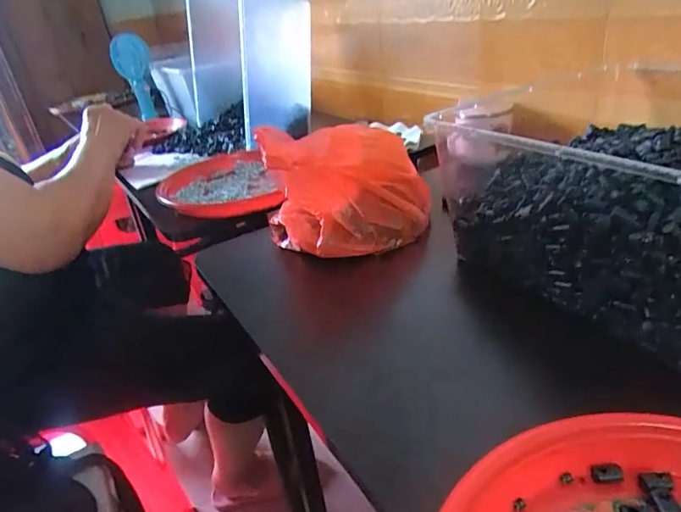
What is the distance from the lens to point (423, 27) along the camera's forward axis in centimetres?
82.3

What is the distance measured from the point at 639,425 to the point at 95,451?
2.338 feet

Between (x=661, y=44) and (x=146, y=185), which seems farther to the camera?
(x=146, y=185)

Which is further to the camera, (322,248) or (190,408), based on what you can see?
(190,408)

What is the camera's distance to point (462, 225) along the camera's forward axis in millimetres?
462

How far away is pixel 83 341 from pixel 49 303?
7.8 centimetres

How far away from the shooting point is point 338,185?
49.4 cm

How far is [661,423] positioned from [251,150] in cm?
69.6

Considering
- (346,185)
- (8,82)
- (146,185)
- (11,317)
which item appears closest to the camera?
(346,185)

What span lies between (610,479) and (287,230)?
14.75 inches

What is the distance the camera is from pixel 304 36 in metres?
0.859

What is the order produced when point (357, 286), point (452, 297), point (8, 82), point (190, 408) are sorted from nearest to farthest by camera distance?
point (452, 297), point (357, 286), point (190, 408), point (8, 82)

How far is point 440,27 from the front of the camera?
0.835 m

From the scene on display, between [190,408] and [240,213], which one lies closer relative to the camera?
[240,213]

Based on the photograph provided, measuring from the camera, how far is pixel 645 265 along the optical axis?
0.318 m

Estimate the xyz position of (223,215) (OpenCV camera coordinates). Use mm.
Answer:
(-163, -56, 666)

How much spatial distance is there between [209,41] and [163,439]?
970 millimetres

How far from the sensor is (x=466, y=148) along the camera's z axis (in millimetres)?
749

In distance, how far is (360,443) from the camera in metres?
0.744

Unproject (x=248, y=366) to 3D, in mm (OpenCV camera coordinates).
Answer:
(-160, 193, 835)

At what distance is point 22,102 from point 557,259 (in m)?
2.213

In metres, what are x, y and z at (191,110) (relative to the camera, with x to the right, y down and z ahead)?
(-0.352, -0.342, 1.129)

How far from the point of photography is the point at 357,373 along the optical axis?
0.719 metres
